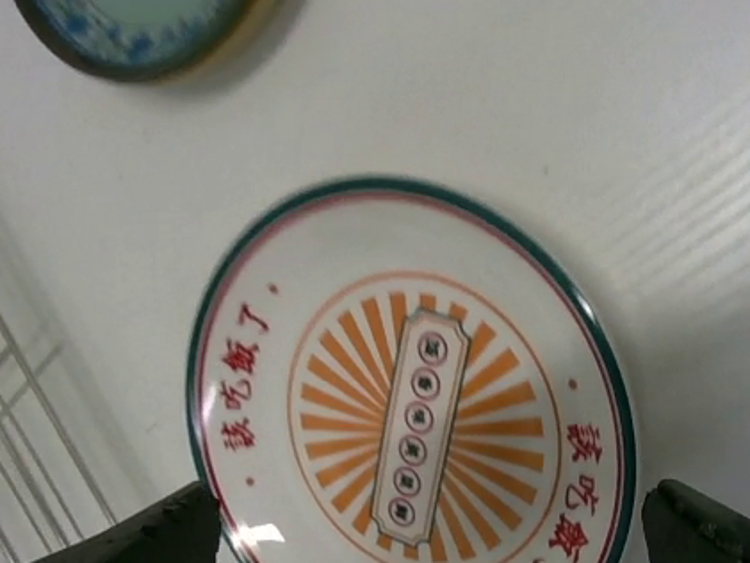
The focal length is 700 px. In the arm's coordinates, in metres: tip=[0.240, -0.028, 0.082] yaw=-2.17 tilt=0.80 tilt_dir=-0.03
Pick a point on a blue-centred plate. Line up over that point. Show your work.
Blue-centred plate: at (127, 16)
Going straight down, the gripper lands at: (551, 414)
Gap right in the picture ≈ -0.168 m
Gap up in the picture ≈ 0.140 m
Picture right, in the arm's axes = (cos(yaw), sin(yaw)) = (cos(-2.17), sin(-2.17)) = (-0.564, -0.826)
Picture up, in the arm's axes = (-sin(yaw), cos(yaw)) = (0.826, -0.564)
Move = gap right × picture right + gap up × picture up = -0.168 × (-0.564, -0.826) + 0.140 × (0.826, -0.564) = (0.210, 0.060) m
Target = tip + move = (0.240, -0.028) + (0.210, 0.060) = (0.450, 0.032) m
Length of the move = √(0.210² + 0.060²) = 0.218 m
Lined up before moving (within 0.02 m)? 0.218 ≥ 0.02, so no
